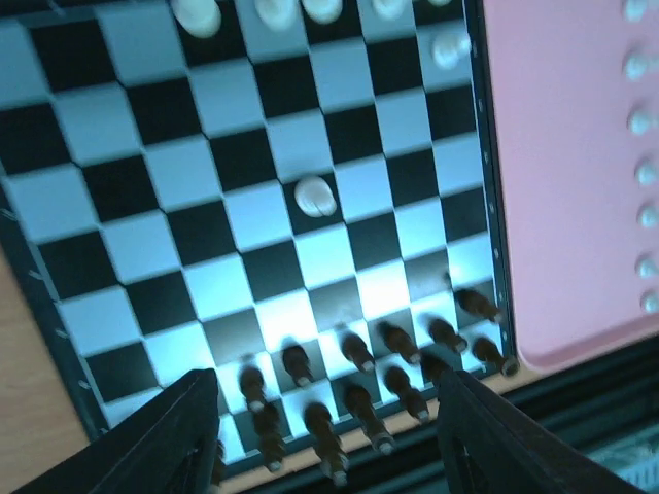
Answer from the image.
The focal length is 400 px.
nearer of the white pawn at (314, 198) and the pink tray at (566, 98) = the white pawn
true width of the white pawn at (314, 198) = 2.0 cm
